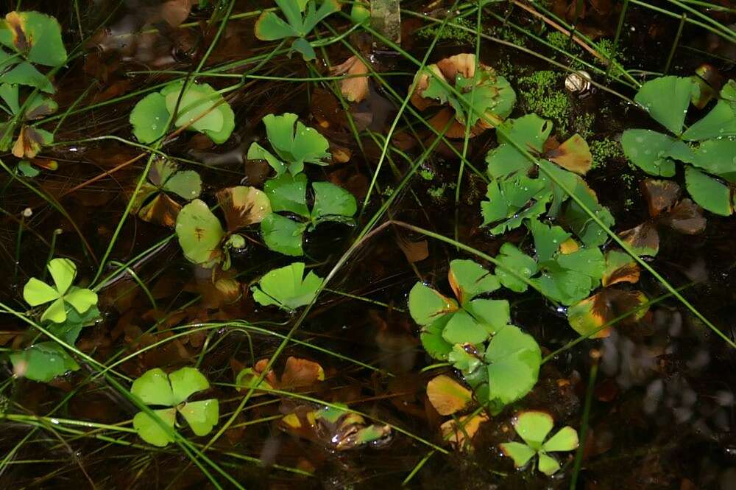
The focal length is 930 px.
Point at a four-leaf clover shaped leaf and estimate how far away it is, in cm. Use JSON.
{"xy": [296, 206], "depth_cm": 35.3}
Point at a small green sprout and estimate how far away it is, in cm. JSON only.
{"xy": [173, 404], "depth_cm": 32.4}
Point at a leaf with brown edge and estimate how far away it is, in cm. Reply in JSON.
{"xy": [605, 311], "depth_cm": 33.8}
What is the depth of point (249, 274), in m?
0.36
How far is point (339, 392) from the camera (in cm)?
33.3
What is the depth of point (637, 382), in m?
0.33
